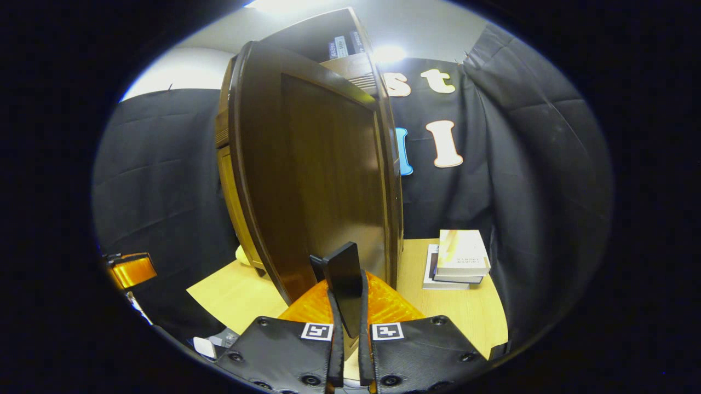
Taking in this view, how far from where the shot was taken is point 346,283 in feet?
0.376

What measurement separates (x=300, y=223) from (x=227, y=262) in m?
1.322

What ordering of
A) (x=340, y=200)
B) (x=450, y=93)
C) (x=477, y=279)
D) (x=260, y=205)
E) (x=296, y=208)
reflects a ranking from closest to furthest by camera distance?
(x=260, y=205) < (x=296, y=208) < (x=340, y=200) < (x=477, y=279) < (x=450, y=93)

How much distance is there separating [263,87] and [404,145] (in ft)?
3.183

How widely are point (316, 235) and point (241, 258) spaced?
754mm

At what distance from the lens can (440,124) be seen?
0.848 metres

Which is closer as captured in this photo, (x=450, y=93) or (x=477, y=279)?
(x=477, y=279)

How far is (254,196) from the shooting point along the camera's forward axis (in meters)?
0.092

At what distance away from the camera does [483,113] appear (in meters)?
0.725

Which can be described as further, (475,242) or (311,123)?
(475,242)

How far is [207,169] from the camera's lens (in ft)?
2.860

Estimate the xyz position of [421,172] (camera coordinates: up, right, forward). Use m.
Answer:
(0.194, 0.407, 0.952)

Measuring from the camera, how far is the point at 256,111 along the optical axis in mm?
84

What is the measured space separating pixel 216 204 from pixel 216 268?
53.2 cm

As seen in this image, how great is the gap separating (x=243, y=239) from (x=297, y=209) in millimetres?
554

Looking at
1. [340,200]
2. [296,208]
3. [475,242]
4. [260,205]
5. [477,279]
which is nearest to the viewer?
[260,205]

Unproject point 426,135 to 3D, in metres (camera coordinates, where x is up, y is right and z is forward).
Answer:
(0.434, 0.440, 0.892)

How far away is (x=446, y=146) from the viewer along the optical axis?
870 mm

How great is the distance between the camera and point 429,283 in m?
0.504

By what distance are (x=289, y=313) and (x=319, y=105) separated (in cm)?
19.2

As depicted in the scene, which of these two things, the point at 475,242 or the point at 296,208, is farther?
the point at 475,242

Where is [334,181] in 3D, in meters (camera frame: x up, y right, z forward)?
(0.023, -0.018, 0.176)

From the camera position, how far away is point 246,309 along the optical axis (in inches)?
18.13
